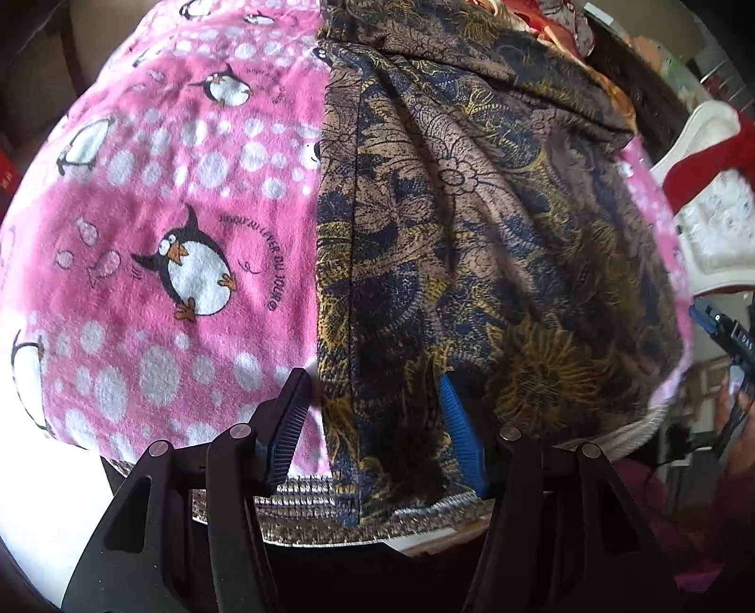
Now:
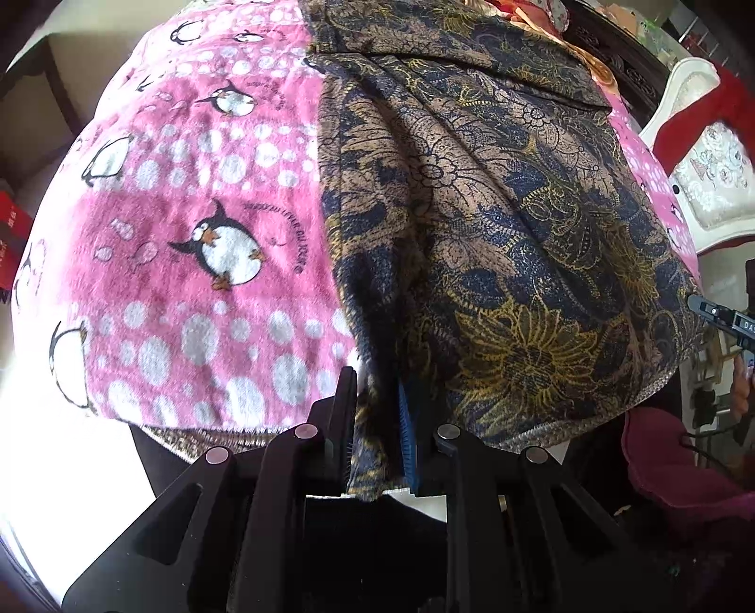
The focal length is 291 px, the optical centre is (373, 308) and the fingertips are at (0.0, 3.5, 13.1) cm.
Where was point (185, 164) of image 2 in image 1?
[162, 159]
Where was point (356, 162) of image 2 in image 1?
[372, 171]
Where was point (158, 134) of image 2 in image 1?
[140, 119]
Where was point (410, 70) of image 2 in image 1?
[418, 72]
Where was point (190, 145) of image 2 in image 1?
[172, 136]
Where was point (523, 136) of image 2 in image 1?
[534, 148]
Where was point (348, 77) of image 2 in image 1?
[371, 70]
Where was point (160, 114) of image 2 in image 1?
[147, 96]
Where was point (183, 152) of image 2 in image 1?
[162, 143]
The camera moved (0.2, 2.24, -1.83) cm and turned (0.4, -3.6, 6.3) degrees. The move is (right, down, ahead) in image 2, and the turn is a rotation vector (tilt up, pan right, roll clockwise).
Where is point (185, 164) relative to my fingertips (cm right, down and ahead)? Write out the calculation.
Match in image 1: (162, 159)
Lens distortion: too large to triangulate
Estimated depth ≈ 13.8 cm
Right of the camera ≈ -11.8 cm
Down from the camera ≈ -9.0 cm
From the fingertips = (right, down, depth) - fingertips = (-11.8, -9.0, 13.8) - (0.0, 3.5, 13.1) = (-11.8, -12.5, 0.7) cm
Between the fingers? no
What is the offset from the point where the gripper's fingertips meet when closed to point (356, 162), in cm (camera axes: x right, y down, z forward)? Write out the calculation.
Match in image 1: (372, 171)
Lens distortion: too large to triangulate
Estimated depth ≈ 15.1 cm
Right of the camera ≈ -1.0 cm
Down from the camera ≈ -8.3 cm
From the fingertips = (right, down, depth) - fingertips = (-1.0, -8.3, 15.1) - (0.0, 3.5, 13.1) = (-1.0, -11.8, 2.0) cm
Between the fingers? no
